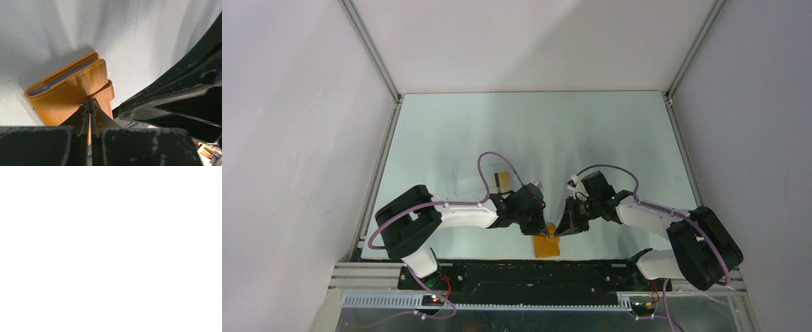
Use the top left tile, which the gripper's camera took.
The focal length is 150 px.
camera-to-folded mustard leather card holder at pixel x=58, y=104 distance ... 13 cm.
lateral move to align with the folded mustard leather card holder at pixel x=58, y=104 ... 3 cm left.
